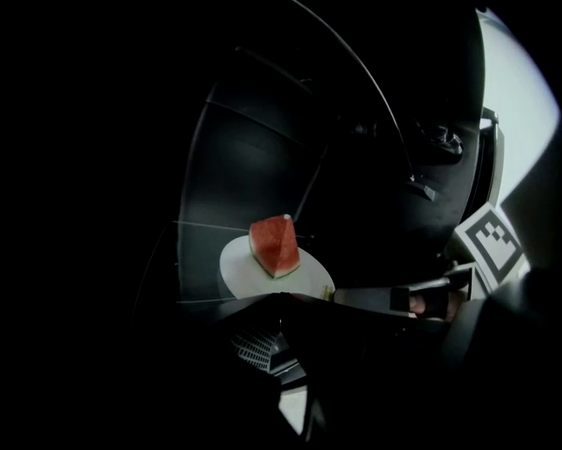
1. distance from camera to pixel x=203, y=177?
21.4 cm
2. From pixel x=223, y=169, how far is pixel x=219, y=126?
7.8 cm
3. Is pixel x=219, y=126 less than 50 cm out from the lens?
yep
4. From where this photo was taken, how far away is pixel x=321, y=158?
31.4 cm
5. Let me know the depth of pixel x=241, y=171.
24.7 cm
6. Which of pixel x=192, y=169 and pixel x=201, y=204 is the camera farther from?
pixel x=201, y=204
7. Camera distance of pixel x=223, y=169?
22.7 cm
